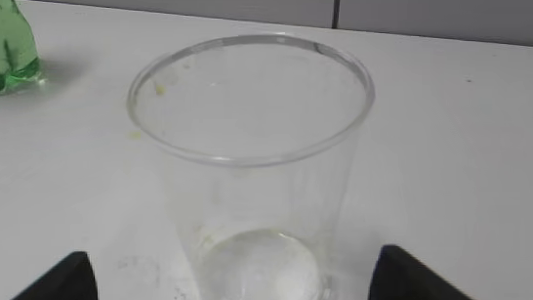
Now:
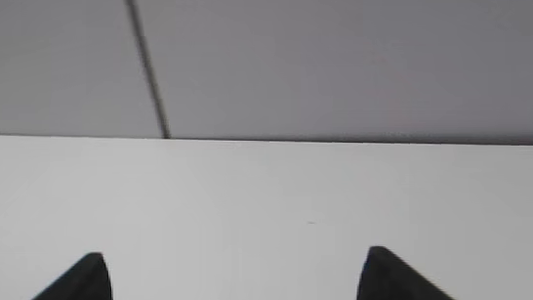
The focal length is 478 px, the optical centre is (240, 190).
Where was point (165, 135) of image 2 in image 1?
[333, 25]
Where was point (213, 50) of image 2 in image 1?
out of view
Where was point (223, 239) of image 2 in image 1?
[380, 84]
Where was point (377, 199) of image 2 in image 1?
[525, 75]
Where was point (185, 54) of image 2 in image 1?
out of view
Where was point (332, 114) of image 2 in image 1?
[488, 14]
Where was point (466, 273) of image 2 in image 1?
out of view
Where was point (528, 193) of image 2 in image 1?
out of view
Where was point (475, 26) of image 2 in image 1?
out of view
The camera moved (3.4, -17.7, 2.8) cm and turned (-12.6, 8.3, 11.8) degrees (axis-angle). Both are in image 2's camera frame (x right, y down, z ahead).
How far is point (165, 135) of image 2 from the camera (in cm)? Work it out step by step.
In image 1: (333, 25)
Lens distortion: small
With the camera's turn undone = (333, 25) rotated by (12.6, -8.3, -11.8) degrees = (219, -111)
Shift in y = -111 - 135 = -246 px
Pixels from centre = -111 - 190 = -301 px
Depth = (focal length * move down - pixels from centre * move ahead) / shift = (478 * (-17.7) - (-301) * 2.8) / (-246) = (-8460.6 - (-842.8)) / (-246) = -7617.8 / (-246) = 31.0 cm
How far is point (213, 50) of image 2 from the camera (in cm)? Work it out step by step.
In image 1: out of view, so can't triangulate
Depth by eye ≈ 25.8 cm
